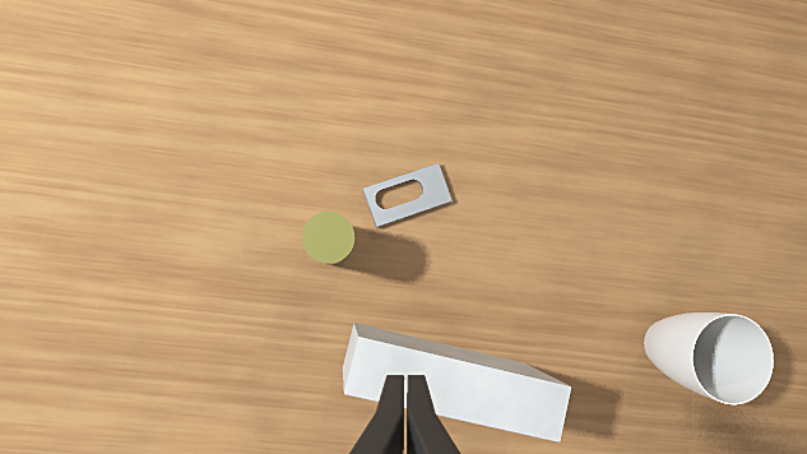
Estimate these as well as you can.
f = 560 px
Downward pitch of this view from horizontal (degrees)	82
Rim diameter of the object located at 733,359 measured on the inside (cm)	6.1
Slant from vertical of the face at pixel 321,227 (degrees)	90
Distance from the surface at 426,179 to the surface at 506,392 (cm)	17.8
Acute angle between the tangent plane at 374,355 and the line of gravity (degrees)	90
